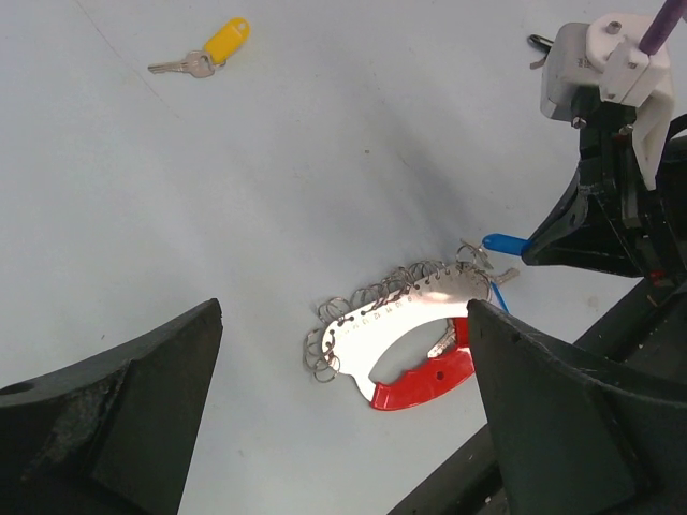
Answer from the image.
What's the straight distance from the yellow-capped key at x=225, y=41 over to the surface at x=596, y=155 (m)? 0.306
Would you say the yellow-capped key at x=225, y=41 or the surface at x=669, y=237 is farther from the camera? yellow-capped key at x=225, y=41
Kindly provide the distance between the surface at x=43, y=103 and the surface at x=297, y=295. Use m. 0.245
How far do you reckon the surface at x=669, y=237 is from the surface at x=298, y=136 (m)? 0.275
Is the surface at x=43, y=103 located more distant from the camera compared to the surface at x=198, y=402? Write 1 for yes and 0 for no. 1
